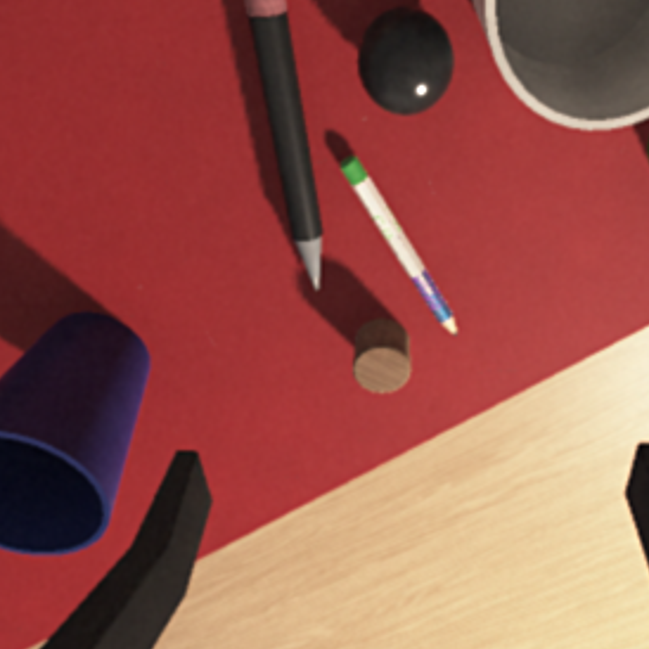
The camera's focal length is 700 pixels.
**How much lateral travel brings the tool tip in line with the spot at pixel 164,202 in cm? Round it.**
Left by 12 cm

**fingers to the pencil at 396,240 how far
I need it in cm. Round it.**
25 cm

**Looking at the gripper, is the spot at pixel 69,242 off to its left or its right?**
Left

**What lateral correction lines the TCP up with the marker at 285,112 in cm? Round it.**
Left by 5 cm

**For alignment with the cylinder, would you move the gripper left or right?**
Left

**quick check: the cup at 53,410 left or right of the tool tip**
Left

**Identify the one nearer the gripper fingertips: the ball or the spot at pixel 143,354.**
The ball

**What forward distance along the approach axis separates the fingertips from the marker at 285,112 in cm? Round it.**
23 cm

